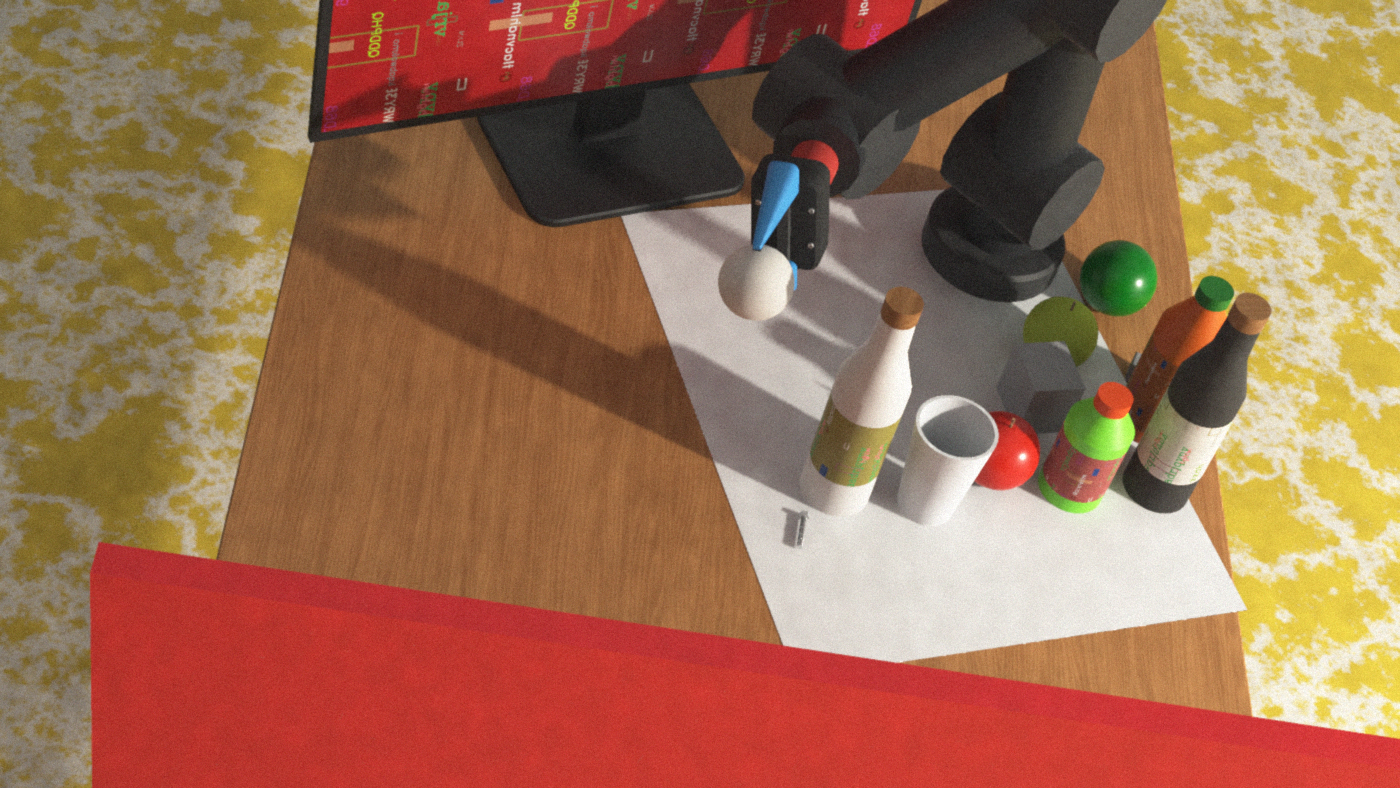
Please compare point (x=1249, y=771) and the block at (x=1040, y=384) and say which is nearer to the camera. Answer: Point (x=1249, y=771)
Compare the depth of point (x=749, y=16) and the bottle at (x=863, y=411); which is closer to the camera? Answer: The bottle at (x=863, y=411)
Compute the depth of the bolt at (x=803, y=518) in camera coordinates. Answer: 1.87 m
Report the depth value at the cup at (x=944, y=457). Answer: 1.82 m
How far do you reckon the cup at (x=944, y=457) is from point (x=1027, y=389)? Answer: 0.17 m
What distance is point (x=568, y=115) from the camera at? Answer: 2.14 m
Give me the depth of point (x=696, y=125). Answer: 2.16 m
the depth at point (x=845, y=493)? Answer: 1.87 m
